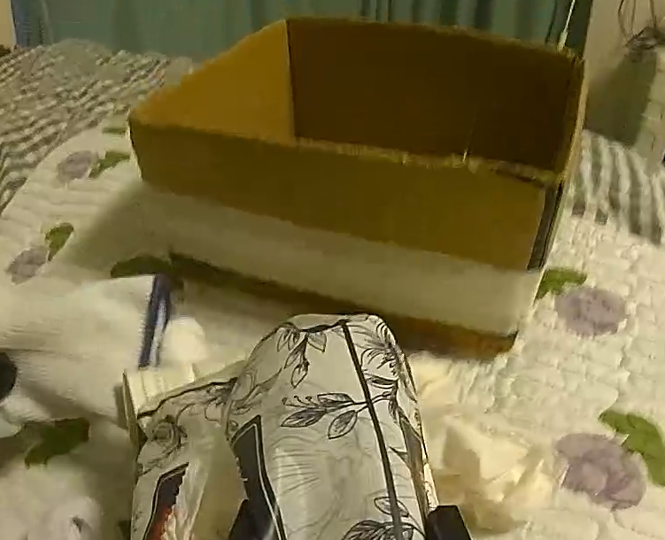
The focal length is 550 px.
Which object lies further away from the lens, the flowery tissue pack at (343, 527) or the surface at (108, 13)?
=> The surface at (108, 13).
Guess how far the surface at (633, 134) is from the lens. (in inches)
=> Somewhere near 62 inches.
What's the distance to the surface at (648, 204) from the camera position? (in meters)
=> I'd estimate 0.40 meters.
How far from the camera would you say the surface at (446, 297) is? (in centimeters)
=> That's 26 centimeters.
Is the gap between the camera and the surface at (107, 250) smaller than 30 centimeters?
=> No.
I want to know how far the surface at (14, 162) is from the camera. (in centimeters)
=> That's 48 centimeters.
